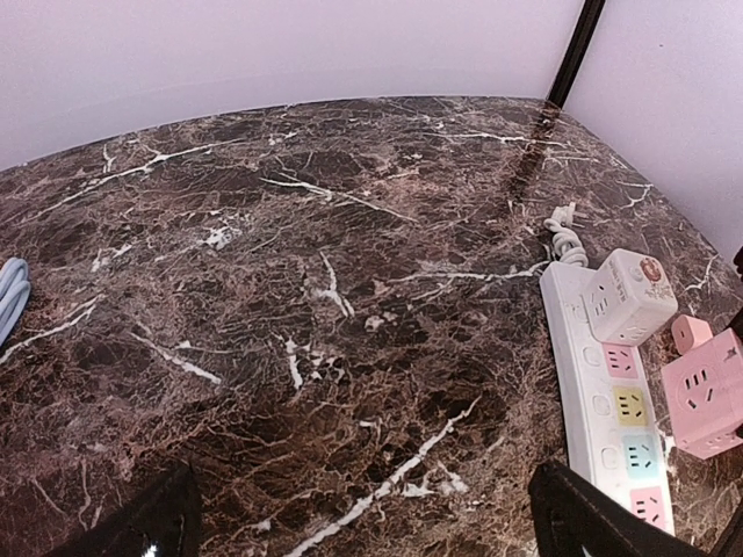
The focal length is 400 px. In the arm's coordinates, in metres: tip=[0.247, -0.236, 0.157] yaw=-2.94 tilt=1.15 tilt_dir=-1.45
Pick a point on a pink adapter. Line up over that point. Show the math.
Pink adapter: at (702, 383)
Where the gripper would land: (327, 535)
Error right in the picture ≈ 0.215 m
Error up in the picture ≈ 0.046 m
Picture right, in the arm's axes = (cos(yaw), sin(yaw)) = (cos(-2.94), sin(-2.94)) = (-0.980, -0.200)
Picture up, in the arm's axes = (-sin(yaw), cos(yaw)) = (0.200, -0.980)
Move = error right × picture right + error up × picture up = 0.215 × (-0.980, -0.200) + 0.046 × (0.200, -0.980) = (-0.202, -0.088) m
Target = tip + move = (0.247, -0.236) + (-0.202, -0.088) = (0.045, -0.324) m
Length of the move = √((-0.202)² + (-0.088)²) = 0.220 m
Already lined up (within 0.02 m)? 0.220 ≥ 0.02, so no
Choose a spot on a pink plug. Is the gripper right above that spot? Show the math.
Pink plug: at (690, 331)
Where the gripper would land: (327, 535)
Error right in the picture ≈ 0.363 m
Error up in the picture ≈ 0.145 m
Picture right, in the arm's axes = (cos(yaw), sin(yaw)) = (cos(-2.94), sin(-2.94)) = (-0.980, -0.200)
Picture up, in the arm's axes = (-sin(yaw), cos(yaw)) = (0.200, -0.980)
Move = error right × picture right + error up × picture up = 0.363 × (-0.980, -0.200) + 0.145 × (0.200, -0.980) = (-0.327, -0.215) m
Target = tip + move = (0.247, -0.236) + (-0.327, -0.215) = (-0.080, -0.451) m
Length of the move = √((-0.327)² + (-0.215)²) = 0.391 m
Lined up (within 0.02 m)? 0.391 ≥ 0.02, so no
